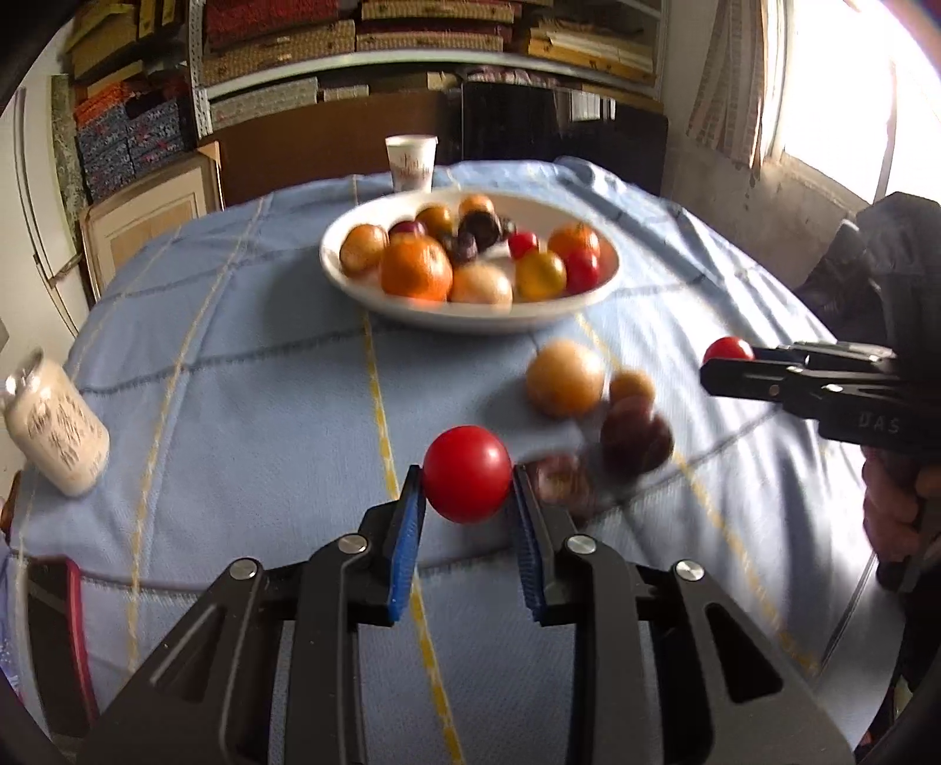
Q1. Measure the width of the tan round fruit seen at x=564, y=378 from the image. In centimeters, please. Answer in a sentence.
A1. The tan round fruit seen at x=564, y=378 measures 4.5 cm across.

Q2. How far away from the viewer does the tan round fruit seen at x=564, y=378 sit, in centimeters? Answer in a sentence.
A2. From the viewpoint of this photo, the tan round fruit seen at x=564, y=378 is 18.6 cm away.

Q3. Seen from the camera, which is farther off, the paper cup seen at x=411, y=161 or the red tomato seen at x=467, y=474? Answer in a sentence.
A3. Looking at the paper cup seen at x=411, y=161 and the red tomato seen at x=467, y=474, the one further back is the paper cup.

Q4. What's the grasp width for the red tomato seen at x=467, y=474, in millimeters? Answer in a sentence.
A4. Edge to edge, the red tomato seen at x=467, y=474 spans 28 mm.

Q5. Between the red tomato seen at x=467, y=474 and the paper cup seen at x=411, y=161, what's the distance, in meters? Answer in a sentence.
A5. The actual distance between the red tomato seen at x=467, y=474 and the paper cup seen at x=411, y=161 is close to 0.458 m.

